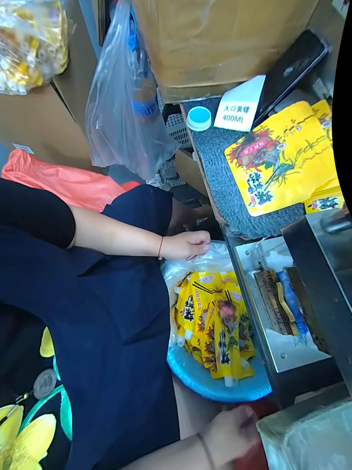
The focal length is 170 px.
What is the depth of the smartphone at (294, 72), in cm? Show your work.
Edges: (329, 46), (251, 127)
Real size across the view ≈ 24.7 cm
Size in pixels = sqrt((329 - 251)^2 + (127 - 46)^2) = 112 px
Distance = focal length * real size / size in pixels = 170 * 24.7 / 112 = 37.5 cm
